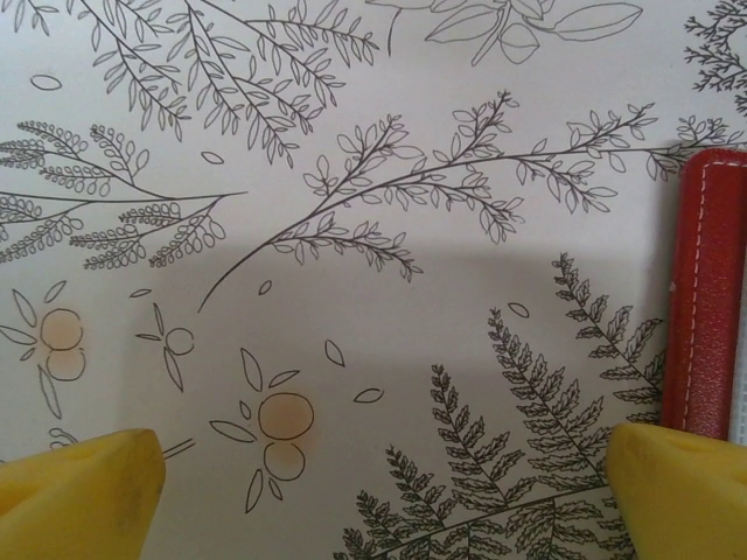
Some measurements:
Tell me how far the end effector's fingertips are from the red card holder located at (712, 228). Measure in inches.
3.2 in
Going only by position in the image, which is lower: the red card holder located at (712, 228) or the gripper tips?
the gripper tips
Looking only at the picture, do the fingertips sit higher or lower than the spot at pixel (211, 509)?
higher
